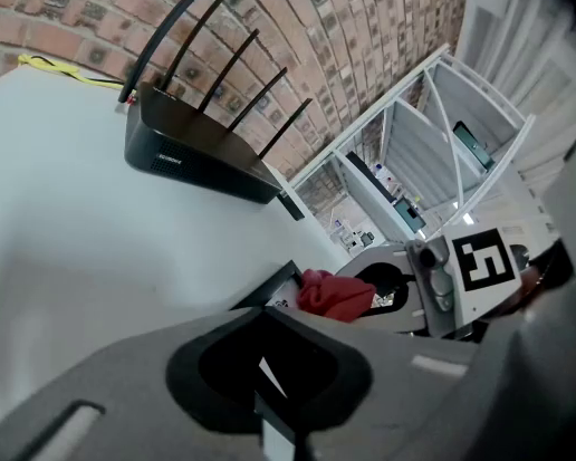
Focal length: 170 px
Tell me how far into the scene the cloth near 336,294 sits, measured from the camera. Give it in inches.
6.1 inches or so.
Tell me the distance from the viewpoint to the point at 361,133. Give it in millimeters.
890 millimeters, roughly.
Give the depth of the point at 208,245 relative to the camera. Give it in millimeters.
Close to 139 millimeters.
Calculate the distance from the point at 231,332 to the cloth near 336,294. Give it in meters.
The distance is about 0.110 meters.
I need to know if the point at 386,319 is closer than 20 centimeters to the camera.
yep
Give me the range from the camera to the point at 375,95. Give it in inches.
I'd say 26.0 inches.
